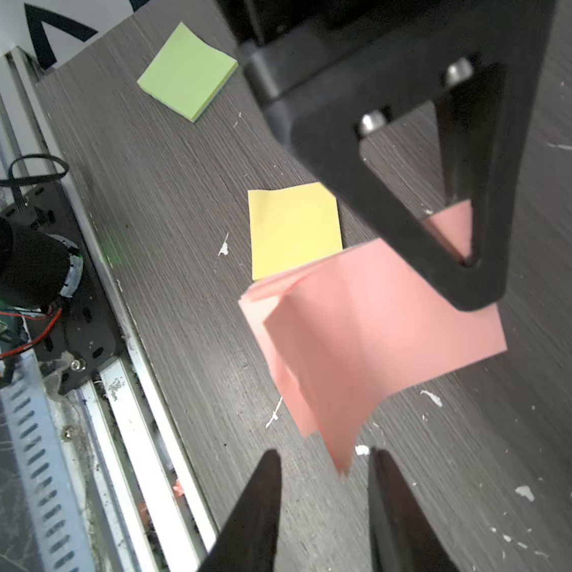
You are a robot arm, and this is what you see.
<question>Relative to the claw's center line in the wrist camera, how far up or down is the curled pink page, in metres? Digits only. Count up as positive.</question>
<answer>0.024</answer>
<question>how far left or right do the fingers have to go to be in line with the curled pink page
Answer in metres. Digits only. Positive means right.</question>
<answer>0.007</answer>
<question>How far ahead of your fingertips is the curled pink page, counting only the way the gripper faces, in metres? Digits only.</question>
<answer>0.026</answer>
